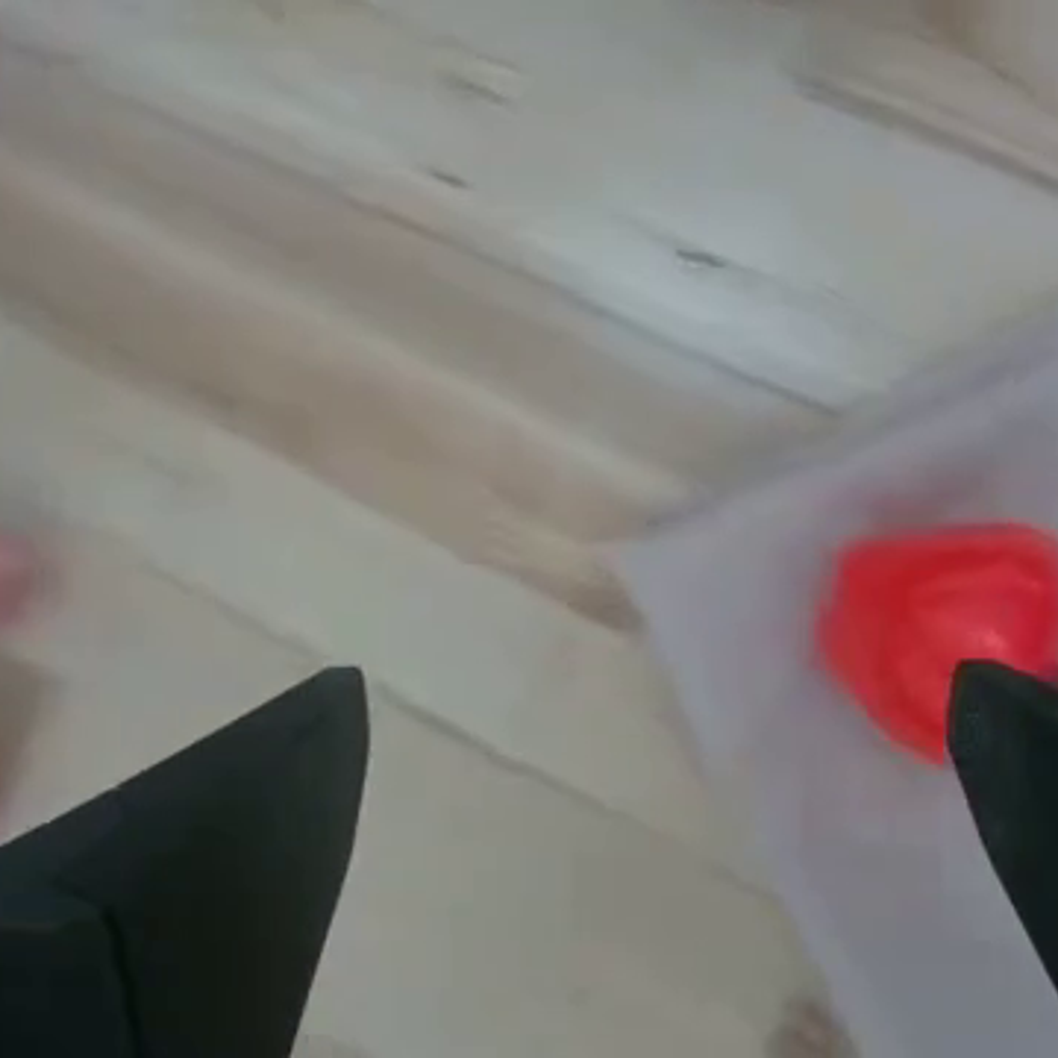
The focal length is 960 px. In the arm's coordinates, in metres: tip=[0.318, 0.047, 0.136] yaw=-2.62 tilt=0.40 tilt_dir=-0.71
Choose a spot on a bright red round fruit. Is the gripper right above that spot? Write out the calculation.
Bright red round fruit: pixel (947, 624)
Going straight down, the gripper lands at: (686, 613)
Gap right in the image ≈ 0.057 m
Gap up in the image ≈ 0.001 m
Image right, in the arm's axes = (cos(yaw), sin(yaw)) = (cos(-2.62), sin(-2.62)) = (-0.867, -0.498)
Image up, in the arm's axes = (-sin(yaw), cos(yaw)) = (0.498, -0.867)
Move = gap right × image right + gap up × image up = 0.057 × (-0.867, -0.498) + 0.001 × (0.498, -0.867) = (-0.049, -0.029) m
New position = tip + move = (0.318, 0.047) + (-0.049, -0.029) = (0.269, 0.018) m
Distance to move = √((-0.049)² + (-0.029)²) = 0.057 m
Lined up (within 0.02 m)? 0.057 ≥ 0.02, so no
